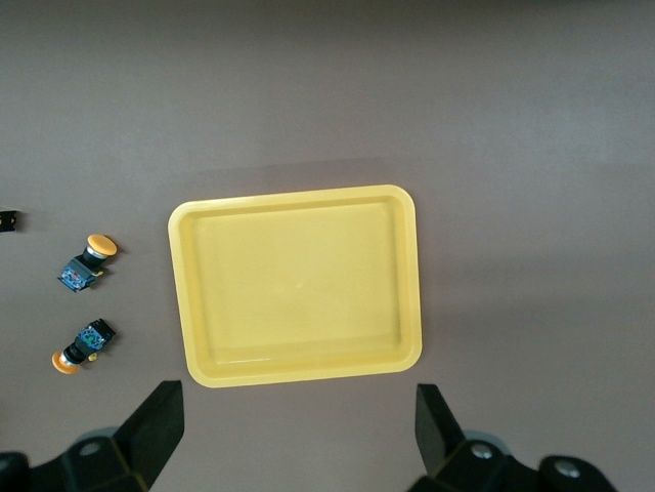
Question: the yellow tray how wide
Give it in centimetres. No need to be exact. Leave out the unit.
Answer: 33

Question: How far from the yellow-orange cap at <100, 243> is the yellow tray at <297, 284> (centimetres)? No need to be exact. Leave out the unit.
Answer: 28

